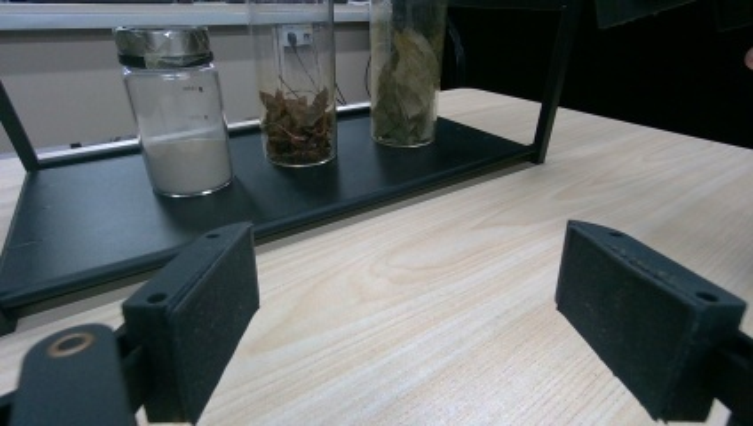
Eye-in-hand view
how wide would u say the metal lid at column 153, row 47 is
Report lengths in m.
0.021 m.
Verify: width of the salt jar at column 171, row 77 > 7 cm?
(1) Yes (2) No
2
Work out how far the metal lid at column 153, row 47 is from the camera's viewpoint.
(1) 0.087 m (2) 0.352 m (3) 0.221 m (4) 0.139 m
3
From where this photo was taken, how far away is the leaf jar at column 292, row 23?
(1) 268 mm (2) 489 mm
1
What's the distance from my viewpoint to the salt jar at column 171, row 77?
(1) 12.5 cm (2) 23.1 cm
2
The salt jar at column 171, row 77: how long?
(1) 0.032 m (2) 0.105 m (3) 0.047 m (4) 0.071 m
2
